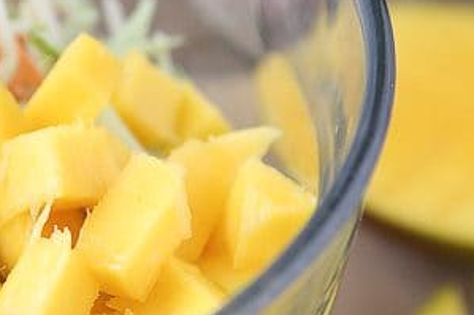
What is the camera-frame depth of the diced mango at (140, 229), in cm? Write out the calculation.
Opposite edges: (179, 167), (99, 287)
Physical size parallel to the image plane ≈ 2.1 cm
Size in pixels = √((179 - 99)² + (287 - 167)²) = 144 px
Focal length ≈ 2800 px
Distance = focal length · physical size / size in pixels = 2800 · 2.1 / 144 = 40.8 cm
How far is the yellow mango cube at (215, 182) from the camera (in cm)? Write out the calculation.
Opposite edges: (264, 126), (181, 255)
Physical size parallel to the image plane ≈ 2.3 cm
Size in pixels = √((264 - 181)² + (255 - 126)²) = 153 px
Distance = focal length · physical size / size in pixels = 2800 · 2.3 / 153 = 42.1 cm
